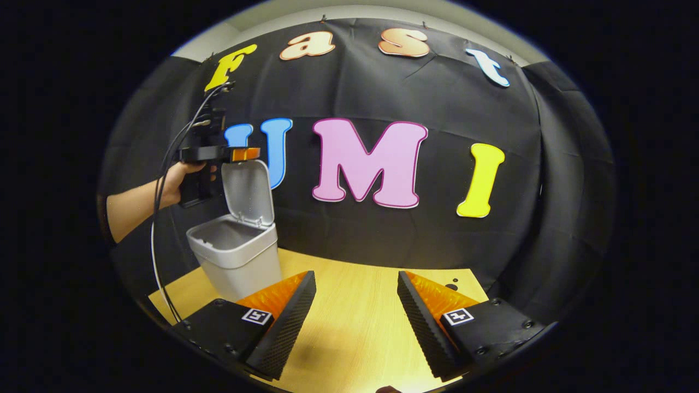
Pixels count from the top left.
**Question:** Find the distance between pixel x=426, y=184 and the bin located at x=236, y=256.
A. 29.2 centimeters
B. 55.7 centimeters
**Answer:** B

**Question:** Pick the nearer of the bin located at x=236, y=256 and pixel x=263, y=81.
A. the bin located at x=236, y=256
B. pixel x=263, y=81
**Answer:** A

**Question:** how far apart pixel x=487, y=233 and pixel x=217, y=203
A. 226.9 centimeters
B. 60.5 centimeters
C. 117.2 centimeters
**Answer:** C

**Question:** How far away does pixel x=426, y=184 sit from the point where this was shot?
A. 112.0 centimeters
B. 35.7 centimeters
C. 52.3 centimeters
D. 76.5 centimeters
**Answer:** C

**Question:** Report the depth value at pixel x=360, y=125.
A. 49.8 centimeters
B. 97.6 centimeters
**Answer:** A

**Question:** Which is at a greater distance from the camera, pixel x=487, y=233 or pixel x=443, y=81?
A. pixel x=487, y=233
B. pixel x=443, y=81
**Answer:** A

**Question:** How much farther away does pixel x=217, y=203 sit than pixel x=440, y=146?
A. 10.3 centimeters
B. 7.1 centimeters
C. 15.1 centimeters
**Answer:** C

